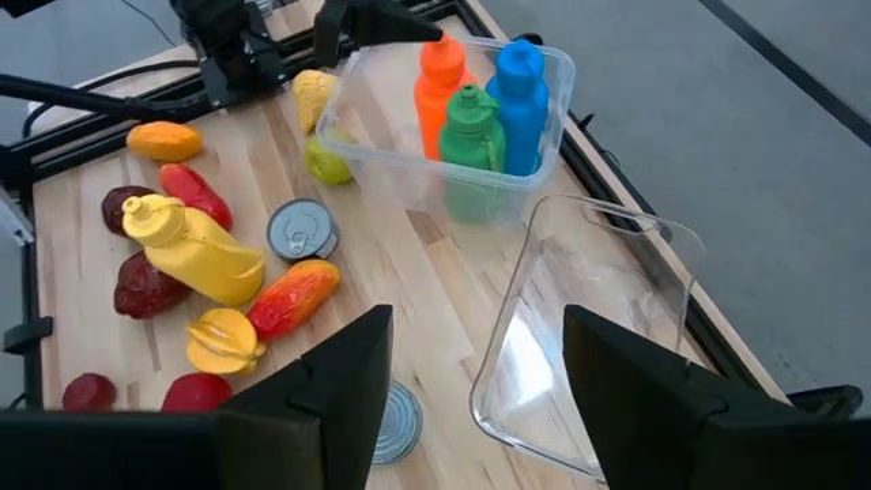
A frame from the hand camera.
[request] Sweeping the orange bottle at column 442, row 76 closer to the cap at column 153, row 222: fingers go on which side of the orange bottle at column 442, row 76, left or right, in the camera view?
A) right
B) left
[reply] A) right
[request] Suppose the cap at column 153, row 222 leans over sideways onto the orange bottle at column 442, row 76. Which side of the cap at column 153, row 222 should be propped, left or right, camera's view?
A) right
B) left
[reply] A) right
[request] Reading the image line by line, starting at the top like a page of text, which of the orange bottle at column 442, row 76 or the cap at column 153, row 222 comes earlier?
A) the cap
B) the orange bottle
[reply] B) the orange bottle
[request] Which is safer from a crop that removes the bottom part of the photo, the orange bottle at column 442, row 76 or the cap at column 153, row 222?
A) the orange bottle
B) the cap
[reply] A) the orange bottle
